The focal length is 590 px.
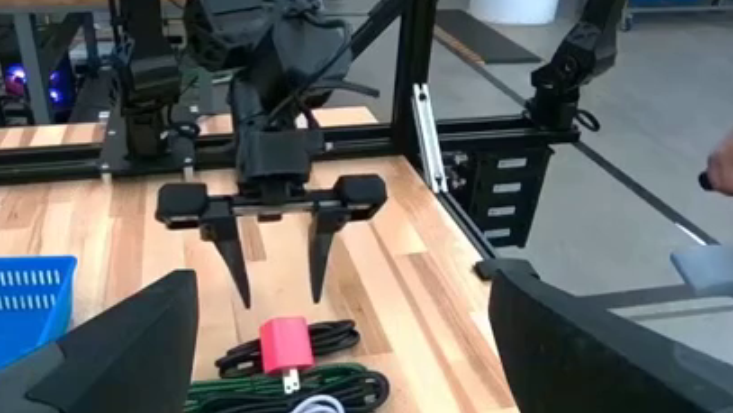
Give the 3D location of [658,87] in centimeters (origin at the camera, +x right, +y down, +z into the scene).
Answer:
(186.7, -77.2, 399.2)

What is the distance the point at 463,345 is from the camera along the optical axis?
54.1 cm

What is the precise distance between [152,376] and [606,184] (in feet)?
9.592

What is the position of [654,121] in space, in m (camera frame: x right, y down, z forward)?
(1.605, -0.480, 3.481)

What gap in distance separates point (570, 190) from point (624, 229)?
1.068 ft

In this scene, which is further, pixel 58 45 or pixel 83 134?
pixel 58 45

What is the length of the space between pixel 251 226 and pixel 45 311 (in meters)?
0.242

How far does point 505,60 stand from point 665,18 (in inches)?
89.93

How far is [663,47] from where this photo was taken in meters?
4.827

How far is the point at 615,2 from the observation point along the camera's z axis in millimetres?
793

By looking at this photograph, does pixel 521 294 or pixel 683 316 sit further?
pixel 683 316

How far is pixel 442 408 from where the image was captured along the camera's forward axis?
1.566ft

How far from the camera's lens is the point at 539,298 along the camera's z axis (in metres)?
0.095

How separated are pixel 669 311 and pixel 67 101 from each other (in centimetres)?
240.6

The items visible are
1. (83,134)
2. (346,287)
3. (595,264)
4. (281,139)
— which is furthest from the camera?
(595,264)

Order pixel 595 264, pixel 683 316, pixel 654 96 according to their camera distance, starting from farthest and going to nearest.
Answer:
1. pixel 654 96
2. pixel 595 264
3. pixel 683 316

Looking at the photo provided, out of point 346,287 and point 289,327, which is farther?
point 346,287

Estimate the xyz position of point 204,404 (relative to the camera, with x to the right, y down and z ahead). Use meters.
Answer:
(-0.124, 0.151, 0.435)

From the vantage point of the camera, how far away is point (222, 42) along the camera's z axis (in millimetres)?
481

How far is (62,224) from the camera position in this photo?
646 mm

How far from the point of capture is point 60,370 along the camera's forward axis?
0.209 feet

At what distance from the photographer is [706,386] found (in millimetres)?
69

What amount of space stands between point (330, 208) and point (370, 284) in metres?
0.149
